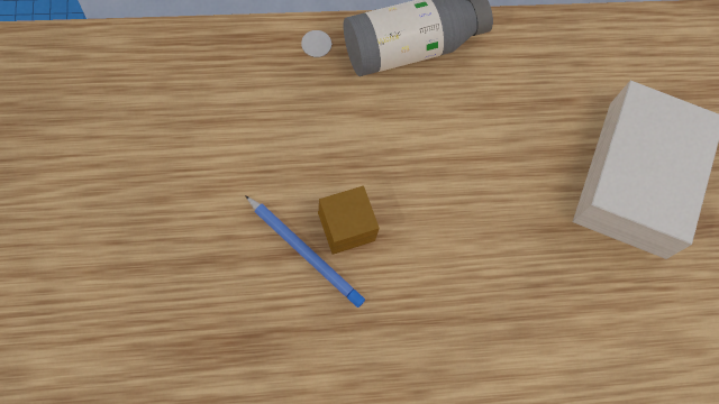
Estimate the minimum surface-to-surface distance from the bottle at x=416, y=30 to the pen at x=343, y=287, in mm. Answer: 127 millimeters
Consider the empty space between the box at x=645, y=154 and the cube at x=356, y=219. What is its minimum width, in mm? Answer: 154 millimeters
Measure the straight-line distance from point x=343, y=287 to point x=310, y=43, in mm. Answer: 205 millimeters
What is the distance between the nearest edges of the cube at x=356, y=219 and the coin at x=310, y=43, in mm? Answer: 126 millimeters
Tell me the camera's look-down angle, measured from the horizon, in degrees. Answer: 71 degrees
